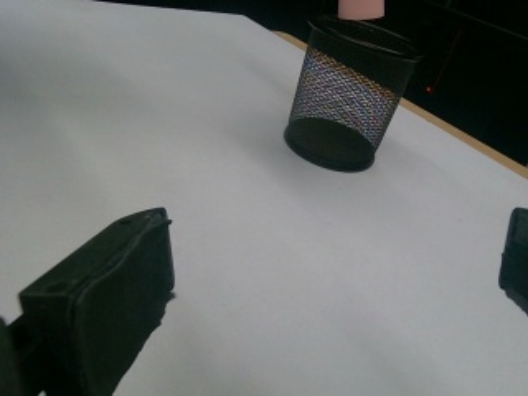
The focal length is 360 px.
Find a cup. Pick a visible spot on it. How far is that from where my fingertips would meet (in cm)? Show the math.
Where the fingertips would meet: at (334, 218), depth ≈ 11.2 cm
Cup: at (348, 99), depth ≈ 25.9 cm
Ahead = object depth − fingertip depth = 25.9 − 11.2 = 14.7 cm
Right of the fingertips ≈ 2.2 cm
Down from the fingertips ≈ -7.7 cm
Straight-line distance = √(ahead² + right² + down²) = √(14.7² + 2.2² + (-7.7)²) = 16.7 cm
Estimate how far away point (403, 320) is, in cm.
18.5
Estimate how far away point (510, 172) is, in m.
0.387
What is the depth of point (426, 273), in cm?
21.9
